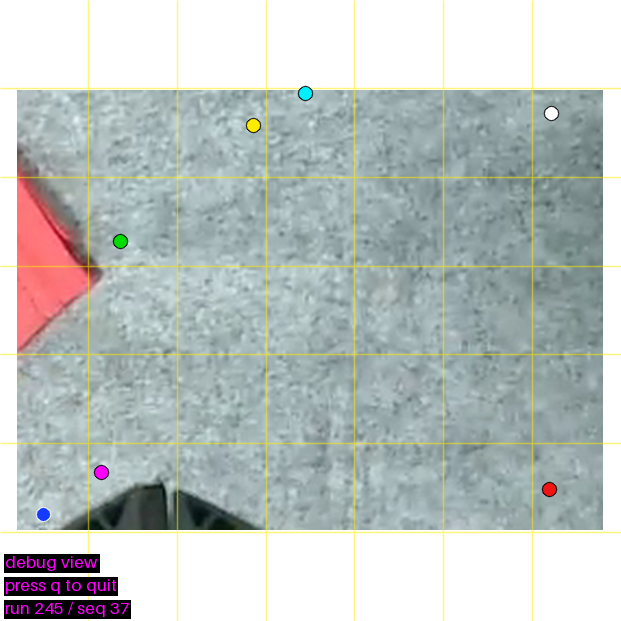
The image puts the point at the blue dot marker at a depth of 11.9 in.
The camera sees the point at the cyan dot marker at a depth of 12.0 in.
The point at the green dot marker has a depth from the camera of 12.1 in.
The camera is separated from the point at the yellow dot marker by 12.0 in.
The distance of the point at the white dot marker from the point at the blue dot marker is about 7.7 in.
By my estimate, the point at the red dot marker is 11.2 in from the camera.
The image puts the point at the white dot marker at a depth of 11.7 in.
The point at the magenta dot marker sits 11.8 in from the camera.
